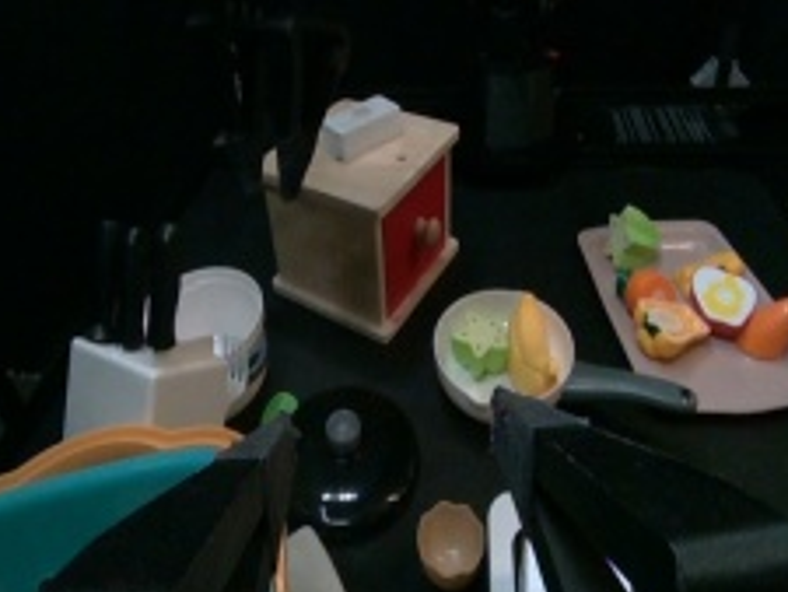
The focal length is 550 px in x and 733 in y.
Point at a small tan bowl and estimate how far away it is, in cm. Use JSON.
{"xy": [450, 537], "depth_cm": 35.9}
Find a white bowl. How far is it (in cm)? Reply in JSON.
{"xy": [474, 397], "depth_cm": 42.4}
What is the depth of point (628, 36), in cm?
77.7
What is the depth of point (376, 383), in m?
0.468
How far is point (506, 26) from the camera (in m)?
0.680
